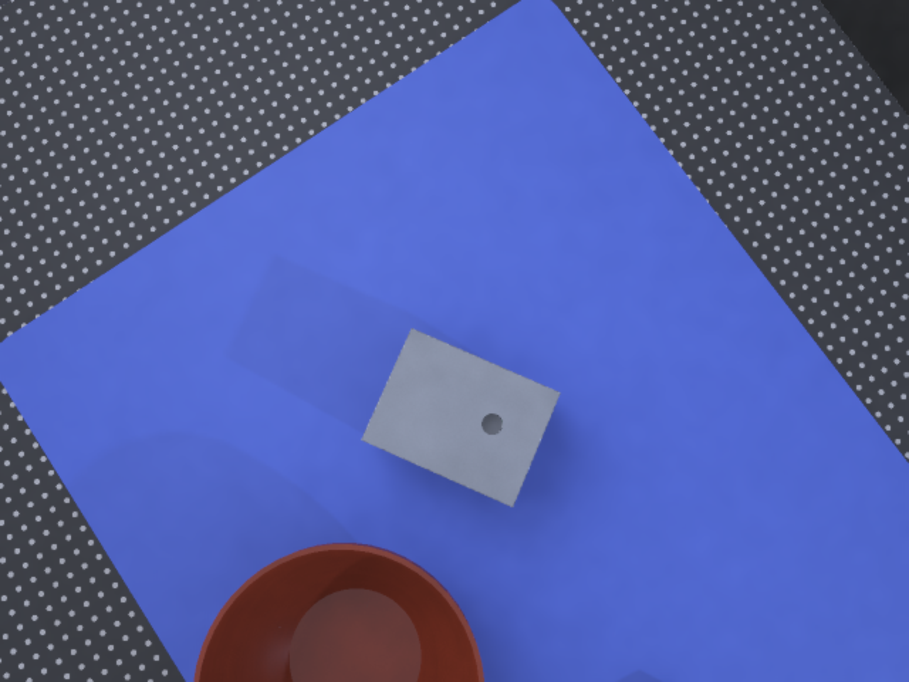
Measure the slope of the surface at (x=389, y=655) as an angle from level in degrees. 0 deg
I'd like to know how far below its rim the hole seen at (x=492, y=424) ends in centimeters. 0.6 centimeters
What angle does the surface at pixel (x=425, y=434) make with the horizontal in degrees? 0 deg
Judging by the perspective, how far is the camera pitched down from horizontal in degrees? 83 deg
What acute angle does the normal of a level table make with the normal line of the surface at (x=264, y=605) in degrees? 57 deg
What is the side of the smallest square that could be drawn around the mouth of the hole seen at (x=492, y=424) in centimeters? 1.0 centimeters
